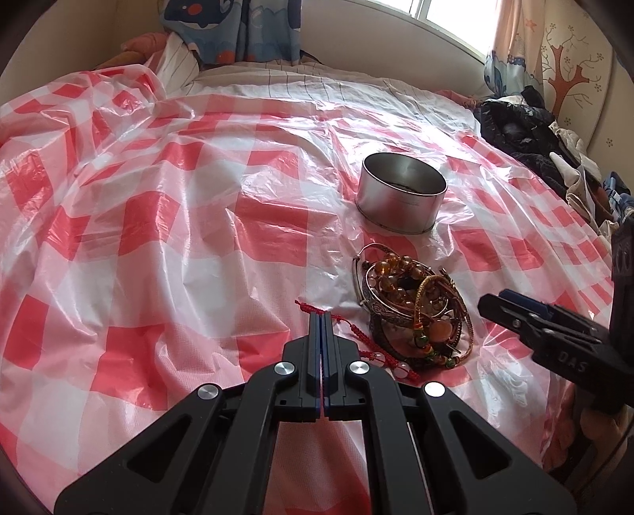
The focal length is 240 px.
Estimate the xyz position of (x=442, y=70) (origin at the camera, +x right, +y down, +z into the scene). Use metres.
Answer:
(0.658, -0.969, 0.846)

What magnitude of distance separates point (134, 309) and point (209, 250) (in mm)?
68

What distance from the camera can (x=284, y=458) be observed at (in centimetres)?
8.8

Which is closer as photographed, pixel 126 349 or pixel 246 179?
pixel 126 349

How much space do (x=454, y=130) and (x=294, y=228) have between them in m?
0.72

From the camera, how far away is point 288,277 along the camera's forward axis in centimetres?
16.4

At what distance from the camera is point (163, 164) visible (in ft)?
0.63

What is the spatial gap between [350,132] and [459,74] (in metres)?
1.17

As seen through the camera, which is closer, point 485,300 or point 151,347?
point 151,347

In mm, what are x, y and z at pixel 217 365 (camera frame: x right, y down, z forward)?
(-53, 58, 116)

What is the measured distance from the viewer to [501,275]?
0.21 metres

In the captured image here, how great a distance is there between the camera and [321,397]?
6.9 centimetres

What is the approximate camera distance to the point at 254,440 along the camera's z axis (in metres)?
0.05

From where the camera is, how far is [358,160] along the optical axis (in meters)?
0.32

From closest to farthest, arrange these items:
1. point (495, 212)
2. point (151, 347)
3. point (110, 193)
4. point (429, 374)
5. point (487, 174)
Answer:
point (151, 347), point (429, 374), point (110, 193), point (495, 212), point (487, 174)

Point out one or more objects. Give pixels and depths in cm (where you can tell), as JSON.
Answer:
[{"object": "round metal tin", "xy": [398, 209], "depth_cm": 22.1}, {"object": "red-checked plastic sheet", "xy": [158, 206], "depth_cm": 15.8}, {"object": "thin red cord bracelet", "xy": [356, 330]}]

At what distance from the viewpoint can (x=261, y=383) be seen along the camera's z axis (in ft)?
0.23

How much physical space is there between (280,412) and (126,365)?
0.376 ft
